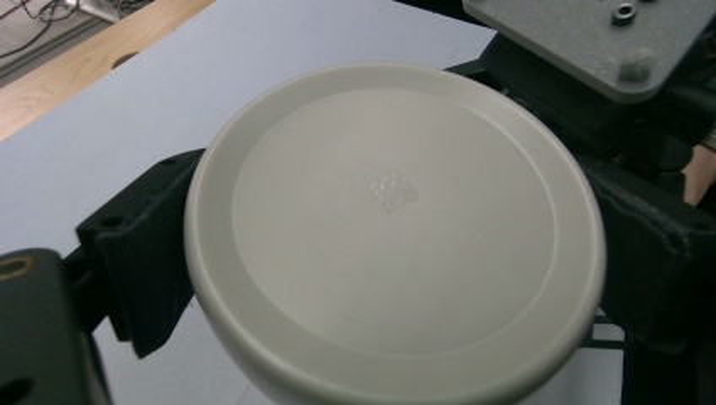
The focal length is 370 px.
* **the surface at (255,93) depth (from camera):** 360 mm
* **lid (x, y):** (395,232)
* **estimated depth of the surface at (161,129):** 326 mm
